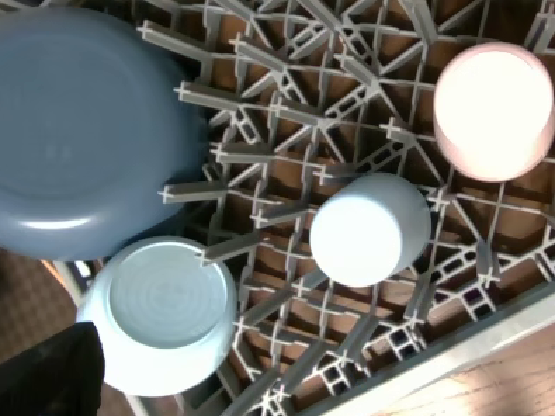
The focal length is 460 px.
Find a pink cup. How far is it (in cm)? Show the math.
Position in the image: (495, 118)
Endpoints: (434, 111), (554, 111)
Apparent size = 554 - 434 = 120 px
Actual size: about 5.8 cm
Depth = focal length * actual size / apparent size = 460 * 5.8 / 120 = 22.2 cm
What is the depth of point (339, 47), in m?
0.365
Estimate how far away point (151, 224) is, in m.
0.348
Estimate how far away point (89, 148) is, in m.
0.319
